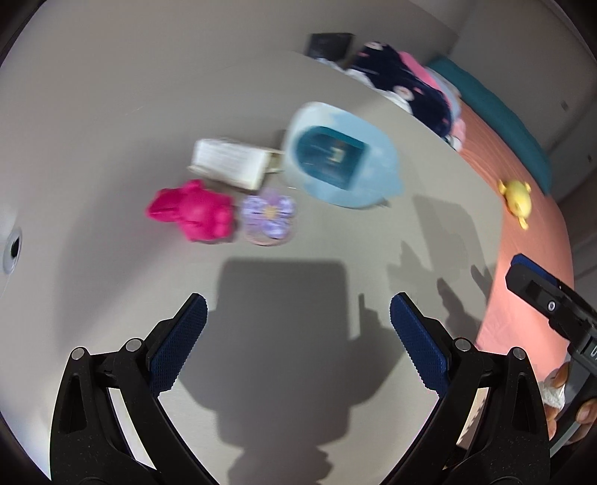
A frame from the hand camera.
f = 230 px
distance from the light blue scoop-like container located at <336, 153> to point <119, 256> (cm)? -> 19.1
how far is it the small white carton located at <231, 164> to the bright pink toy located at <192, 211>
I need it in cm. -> 6.0
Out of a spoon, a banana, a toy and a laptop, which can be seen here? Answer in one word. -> Toy
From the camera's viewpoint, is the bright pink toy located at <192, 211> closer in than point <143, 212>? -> Yes
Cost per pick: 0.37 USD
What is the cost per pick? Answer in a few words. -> 0.37 USD
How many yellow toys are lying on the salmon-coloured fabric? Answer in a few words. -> One yellow toy
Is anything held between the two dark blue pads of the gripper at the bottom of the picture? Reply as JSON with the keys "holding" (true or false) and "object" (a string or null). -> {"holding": false, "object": null}
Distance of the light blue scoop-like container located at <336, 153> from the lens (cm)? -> 17.4
